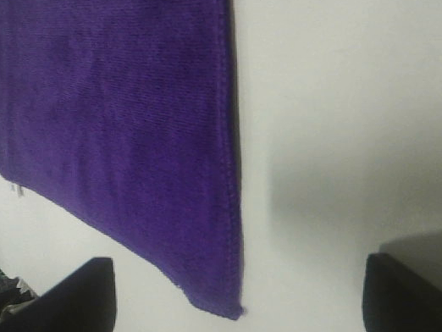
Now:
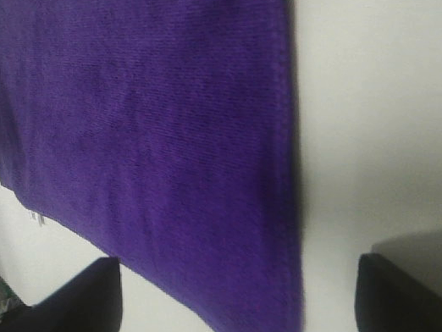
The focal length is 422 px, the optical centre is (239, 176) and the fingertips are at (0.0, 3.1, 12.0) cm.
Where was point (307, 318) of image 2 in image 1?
[246, 259]
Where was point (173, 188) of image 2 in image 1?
[134, 149]
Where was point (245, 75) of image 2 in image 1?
[192, 39]
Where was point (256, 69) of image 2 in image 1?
[200, 33]
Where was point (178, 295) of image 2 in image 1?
[140, 250]
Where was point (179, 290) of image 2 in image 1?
[142, 246]
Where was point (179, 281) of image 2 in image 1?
[141, 238]
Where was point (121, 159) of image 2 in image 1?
[89, 125]
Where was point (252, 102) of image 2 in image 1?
[198, 64]
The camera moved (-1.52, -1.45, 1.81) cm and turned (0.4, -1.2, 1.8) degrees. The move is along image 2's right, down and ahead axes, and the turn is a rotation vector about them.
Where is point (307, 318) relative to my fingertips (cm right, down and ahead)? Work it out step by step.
In image 1: (246, 259)
Lens distortion: small
With the camera's turn undone = (246, 259) rotated by (-0.4, 1.2, -1.8) degrees = (258, 262)
Shift in y = 262 - 318 = -56 px
Pixels from centre = 262 - 176 = 86 px
Depth = (focal length * move down - pixels from centre * move ahead) / shift = (422 * (-1.45) - 86 * 1.81) / (-56) = (-611.9 - 155.66) / (-56) = -767.56 / (-56) = 13.7 cm
Right of the camera = (x - centre x) * depth / focal length = (307 - 239) * 13.7 / 422 = 2.2 cm
Down from the camera = (y - centre y) * depth / focal length = (318 - 176) * 13.7 / 422 = 4.6 cm
From the fingertips = (right, down, depth) - fingertips = (2.2, 4.6, 13.7) - (0.0, 3.1, 12.0) = (2.2, 1.5, 1.7) cm
Is that point where the fingertips would close? no
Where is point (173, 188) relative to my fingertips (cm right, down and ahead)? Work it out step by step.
In image 1: (134, 149)
Lens distortion: small
With the camera's turn undone = (134, 149) rotated by (-0.4, 1.2, -1.8) degrees = (143, 155)
Shift in y = 155 - 188 = -33 px
Pixels from centre = 155 - 176 = -21 px
Depth = (focal length * move down - pixels from centre * move ahead) / shift = (422 * (-1.45) - (-21) * 1.81) / (-33) = (-611.9 - (-38.01)) / (-33) = -573.89 / (-33) = 17.4 cm
Right of the camera = (x - centre x) * depth / focal length = (173 - 239) * 17.4 / 422 = -2.7 cm
Down from the camera = (y - centre y) * depth / focal length = (188 - 176) * 17.4 / 422 = 0.5 cm
From the fingertips = (right, down, depth) - fingertips = (-2.7, 0.5, 17.4) - (0.0, 3.1, 12.0) = (-2.7, -2.6, 5.4) cm
Is that point where the fingertips would close? no
